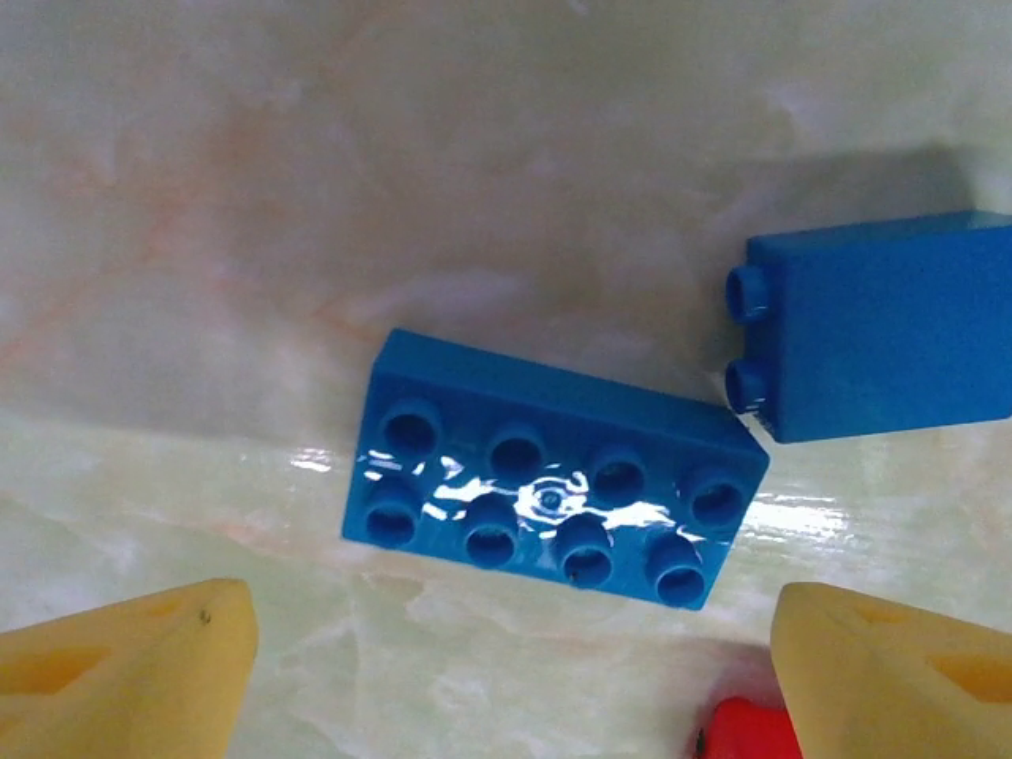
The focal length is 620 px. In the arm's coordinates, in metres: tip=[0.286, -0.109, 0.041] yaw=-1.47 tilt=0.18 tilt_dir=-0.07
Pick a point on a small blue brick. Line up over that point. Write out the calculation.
Small blue brick: pixel (500, 462)
Spot straight below the gripper: (512, 553)
Gap right in the image ≈ -0.001 m
Gap up in the image ≈ 0.016 m
Image right, in the arm's axes = (cos(yaw), sin(yaw)) = (cos(-1.47), sin(-1.47)) = (0.101, -0.995)
Image up, in the arm's axes = (-sin(yaw), cos(yaw)) = (0.995, 0.101)
Move = gap right × image right + gap up × image up = -0.001 × (0.101, -0.995) + 0.016 × (0.995, 0.101) = (0.016, 0.003) m
Target = tip + move = (0.286, -0.109) + (0.016, 0.003) = (0.302, -0.106) m
Length of the move = √(0.016² + 0.003²) = 0.016 m
Already lined up (within 0.02 m)? 0.016 < 0.02, so yes
